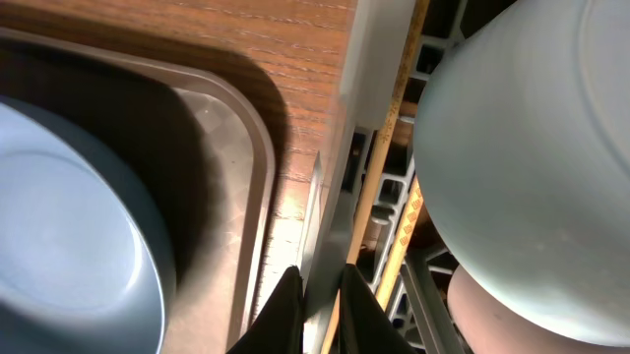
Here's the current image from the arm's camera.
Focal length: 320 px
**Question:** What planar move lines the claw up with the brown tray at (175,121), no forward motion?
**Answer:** 7.9 cm left; 2.4 cm up

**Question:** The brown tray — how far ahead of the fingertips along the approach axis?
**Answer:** 10.6 cm

